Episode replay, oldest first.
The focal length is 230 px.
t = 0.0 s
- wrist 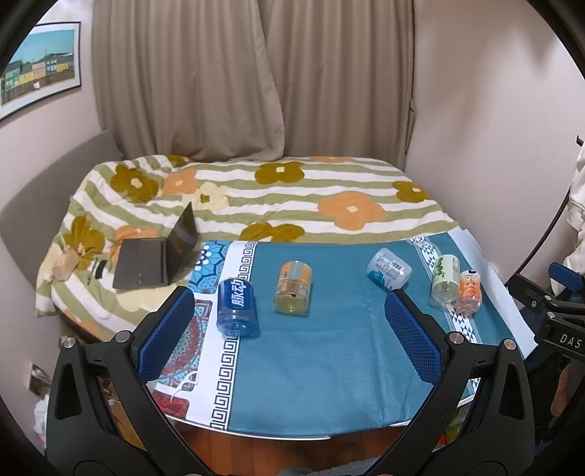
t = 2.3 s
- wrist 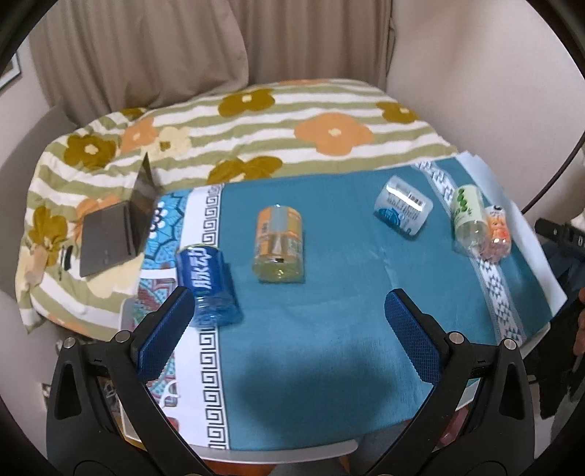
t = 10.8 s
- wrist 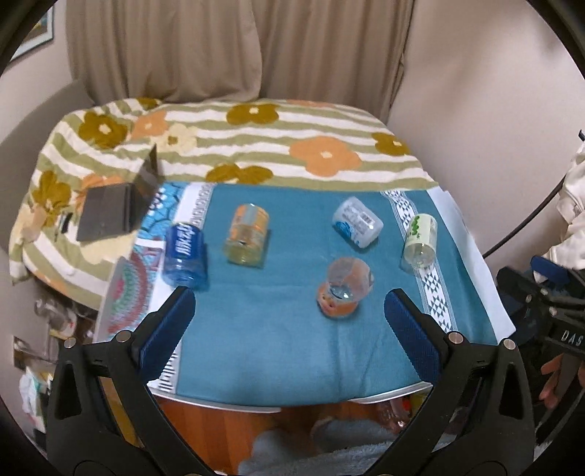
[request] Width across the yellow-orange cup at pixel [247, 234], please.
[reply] Around 6.0cm across.
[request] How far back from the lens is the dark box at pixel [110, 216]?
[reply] Estimated at 59.2cm.
